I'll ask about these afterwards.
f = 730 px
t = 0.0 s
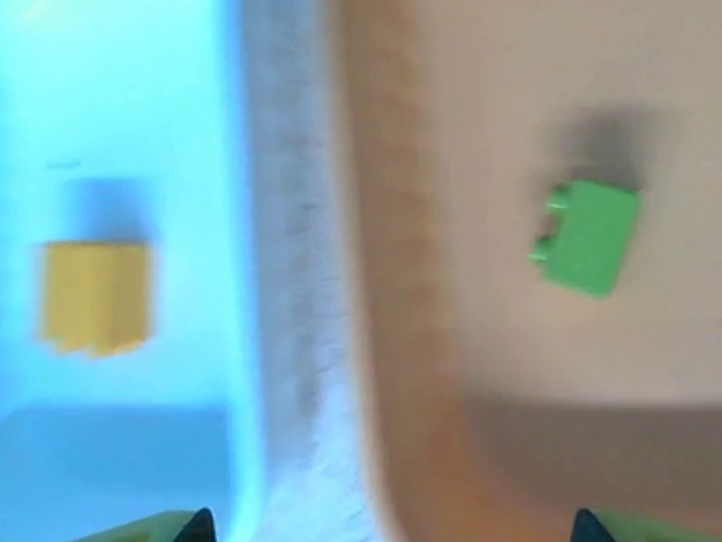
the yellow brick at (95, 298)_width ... 4.0 cm
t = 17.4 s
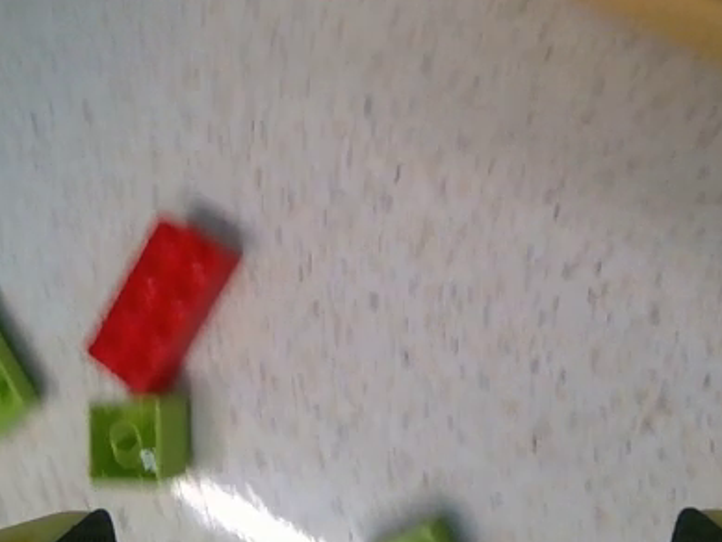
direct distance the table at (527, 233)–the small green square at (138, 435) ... 16.2 cm
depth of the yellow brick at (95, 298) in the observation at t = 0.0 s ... 26.6 cm
